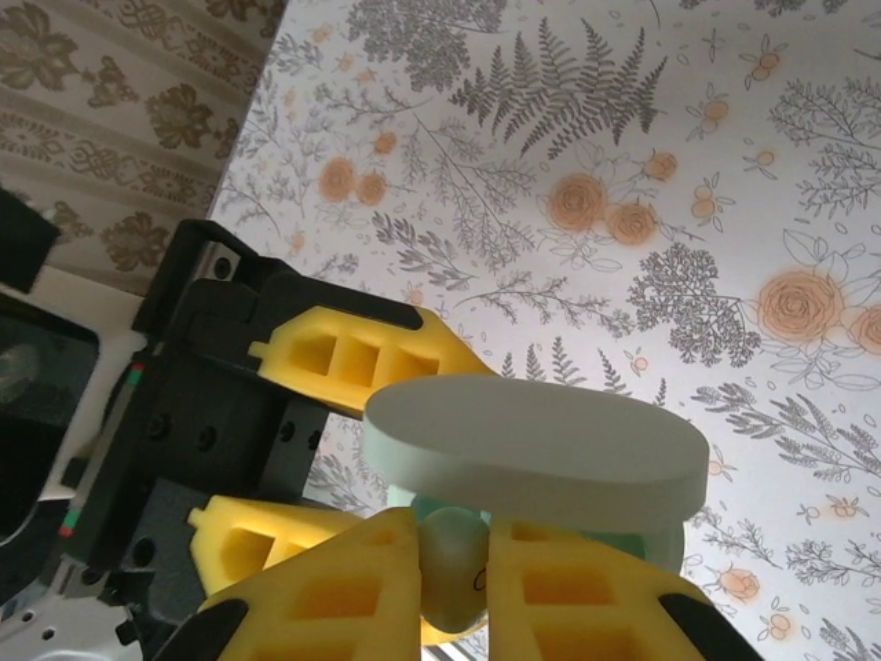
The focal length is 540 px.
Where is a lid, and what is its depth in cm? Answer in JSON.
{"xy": [570, 457], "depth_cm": 7.9}
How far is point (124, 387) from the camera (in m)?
0.130
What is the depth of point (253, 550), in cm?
11.6
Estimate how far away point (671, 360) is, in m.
0.332
